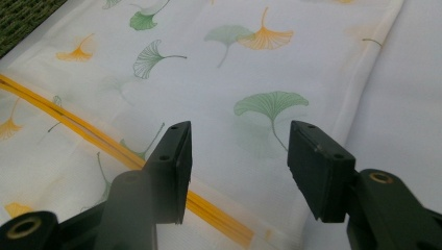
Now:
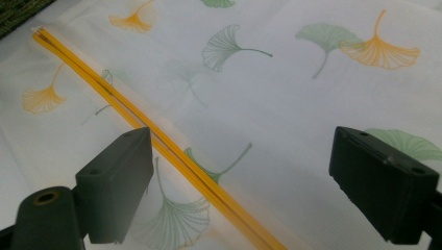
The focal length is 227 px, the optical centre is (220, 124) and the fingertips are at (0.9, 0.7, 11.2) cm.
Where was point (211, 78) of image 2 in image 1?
[140, 84]
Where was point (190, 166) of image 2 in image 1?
[124, 153]
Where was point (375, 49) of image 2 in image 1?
[262, 36]
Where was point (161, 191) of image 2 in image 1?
[104, 178]
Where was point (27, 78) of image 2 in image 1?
out of view
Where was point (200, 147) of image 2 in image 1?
[131, 137]
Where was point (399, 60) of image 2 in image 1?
[279, 41]
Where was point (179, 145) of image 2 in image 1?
[116, 139]
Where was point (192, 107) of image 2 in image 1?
[124, 109]
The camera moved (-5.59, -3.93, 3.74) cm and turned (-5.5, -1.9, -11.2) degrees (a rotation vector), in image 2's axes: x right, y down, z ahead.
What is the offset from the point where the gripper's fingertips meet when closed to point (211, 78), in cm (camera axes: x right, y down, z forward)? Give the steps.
Same point in image 1: (140, 84)
Lens distortion: small
Without the rotation = (140, 84) rotated by (5.5, 1.9, 11.2) degrees = (158, 47)
Shift in x = 158 - 211 = -53 px
Pixels from centre = 158 - 220 = -62 px
Depth = (focal length × move right - pixels from centre × move ahead) / shift = (227 × (-5.59) - (-62) × 3.74) / (-53) = (-1268.93 - (-231.88)) / (-53) = -1037.05 / (-53) = 19.6 cm
Right of the camera = (x - centre x) × depth / focal length = (211 - 220) × 19.6 / 227 = -0.8 cm
Down from the camera = (y - centre y) × depth / focal length = (78 - 124) × 19.6 / 227 = -4.0 cm
From the fingertips = (right, down, depth) - fingertips = (-0.8, -4.0, 19.6) - (0.9, 0.7, 11.2) = (-1.7, -4.7, 8.4) cm
Between the fingers? no
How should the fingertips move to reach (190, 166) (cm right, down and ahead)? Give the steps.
Same point in image 1: (124, 153)
Lens distortion: small
Without the rotation = (124, 153) rotated by (5.5, 1.9, 11.2) degrees = (131, 113)
Shift in x = 131 - 190 = -59 px
Pixels from centre = 131 - 220 = -89 px
Depth = (focal length × move right - pixels from centre × move ahead) / shift = (227 × (-5.59) - (-89) × 3.74) / (-59) = (-1268.93 - (-332.86)) / (-59) = -936.07 / (-59) = 15.9 cm
Right of the camera = (x - centre x) × depth / focal length = (190 - 220) × 15.9 / 227 = -2.1 cm
Down from the camera = (y - centre y) × depth / focal length = (166 - 124) × 15.9 / 227 = 2.9 cm
From the fingertips = (right, down, depth) - fingertips = (-2.1, 2.9, 15.9) - (0.9, 0.7, 11.2) = (-3.0, 2.2, 4.7) cm
Between the fingers? no
